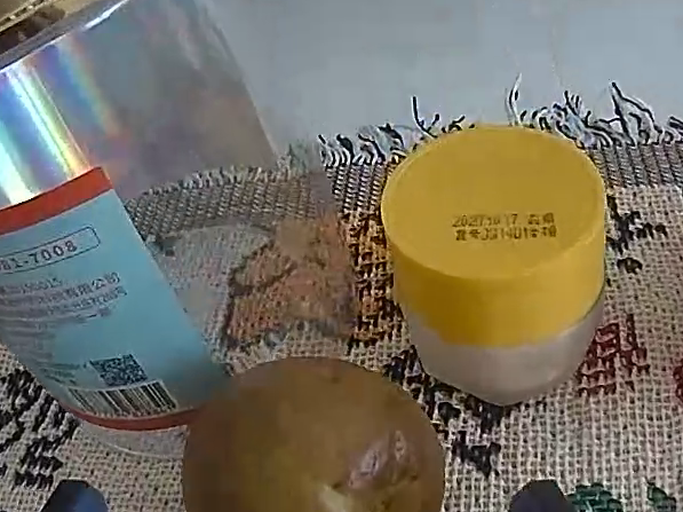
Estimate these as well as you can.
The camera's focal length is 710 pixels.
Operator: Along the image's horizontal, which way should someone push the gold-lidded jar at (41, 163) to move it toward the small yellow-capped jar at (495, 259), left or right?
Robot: right
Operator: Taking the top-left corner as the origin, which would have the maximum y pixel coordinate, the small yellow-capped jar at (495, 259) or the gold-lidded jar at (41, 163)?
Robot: the small yellow-capped jar
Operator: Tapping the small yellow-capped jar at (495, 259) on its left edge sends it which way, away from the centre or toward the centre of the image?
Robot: away from the centre
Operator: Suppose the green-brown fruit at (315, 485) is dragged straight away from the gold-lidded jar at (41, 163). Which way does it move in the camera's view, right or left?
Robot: right
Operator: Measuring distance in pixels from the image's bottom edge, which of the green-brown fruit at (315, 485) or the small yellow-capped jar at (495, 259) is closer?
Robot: the green-brown fruit
